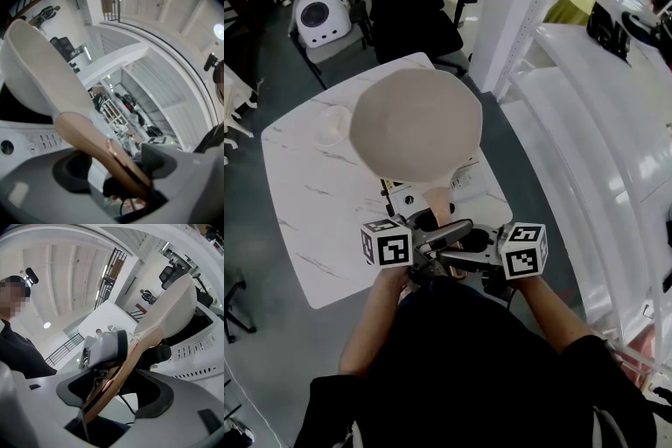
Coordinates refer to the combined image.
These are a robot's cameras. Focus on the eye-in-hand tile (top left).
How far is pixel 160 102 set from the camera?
6.675ft

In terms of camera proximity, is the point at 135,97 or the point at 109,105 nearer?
the point at 135,97

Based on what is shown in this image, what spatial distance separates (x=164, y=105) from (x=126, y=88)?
1632 millimetres

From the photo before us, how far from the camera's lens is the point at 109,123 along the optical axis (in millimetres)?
5469

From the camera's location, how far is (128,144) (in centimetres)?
99.3

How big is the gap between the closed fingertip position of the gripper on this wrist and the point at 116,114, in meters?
5.47

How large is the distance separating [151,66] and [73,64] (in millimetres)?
5704

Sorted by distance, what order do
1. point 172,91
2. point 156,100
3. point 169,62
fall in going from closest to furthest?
point 169,62, point 172,91, point 156,100

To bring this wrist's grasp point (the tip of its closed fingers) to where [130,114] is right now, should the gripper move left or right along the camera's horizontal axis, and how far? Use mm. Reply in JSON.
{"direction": "right", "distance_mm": 211}

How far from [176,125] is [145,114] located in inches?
86.87

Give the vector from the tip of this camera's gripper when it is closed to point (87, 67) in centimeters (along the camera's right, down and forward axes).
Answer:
(-40.2, -73.4, 75.9)

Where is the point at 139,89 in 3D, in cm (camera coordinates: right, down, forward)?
(42.9, -36.2, 94.3)

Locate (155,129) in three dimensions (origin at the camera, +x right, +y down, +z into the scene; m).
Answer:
(0.677, 0.271, 0.876)

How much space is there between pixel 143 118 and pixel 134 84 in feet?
1.85

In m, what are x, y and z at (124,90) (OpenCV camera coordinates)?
(0.306, -0.513, 1.519)

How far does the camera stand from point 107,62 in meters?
0.85

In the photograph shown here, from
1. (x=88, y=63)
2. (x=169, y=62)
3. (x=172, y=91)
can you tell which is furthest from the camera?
(x=88, y=63)

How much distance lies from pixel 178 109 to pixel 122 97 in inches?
76.70

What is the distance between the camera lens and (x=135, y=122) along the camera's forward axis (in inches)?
30.45

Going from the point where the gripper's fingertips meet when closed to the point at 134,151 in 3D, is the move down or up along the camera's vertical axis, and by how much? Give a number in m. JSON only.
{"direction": "down", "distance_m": 0.554}

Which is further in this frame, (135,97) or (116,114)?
(116,114)

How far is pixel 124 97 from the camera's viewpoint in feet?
2.94

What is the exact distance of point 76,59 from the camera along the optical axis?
3941mm

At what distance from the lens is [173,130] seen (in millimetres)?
732

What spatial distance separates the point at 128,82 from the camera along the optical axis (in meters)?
1.16

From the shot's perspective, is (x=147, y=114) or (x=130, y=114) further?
(x=147, y=114)

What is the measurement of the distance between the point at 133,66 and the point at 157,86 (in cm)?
109.1
